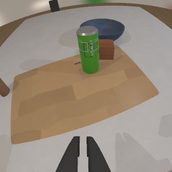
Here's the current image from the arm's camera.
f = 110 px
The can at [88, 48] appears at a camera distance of 26.8 cm.
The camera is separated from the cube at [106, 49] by 34.6 cm.
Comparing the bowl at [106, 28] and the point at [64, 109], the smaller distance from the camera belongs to the point at [64, 109].
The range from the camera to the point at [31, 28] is 66.3 cm.
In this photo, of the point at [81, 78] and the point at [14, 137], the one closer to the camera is the point at [14, 137].
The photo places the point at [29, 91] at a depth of 32.2 cm.
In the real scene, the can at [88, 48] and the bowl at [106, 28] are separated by 30.0 cm, point to point.
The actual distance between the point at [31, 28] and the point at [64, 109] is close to 67.5 cm.
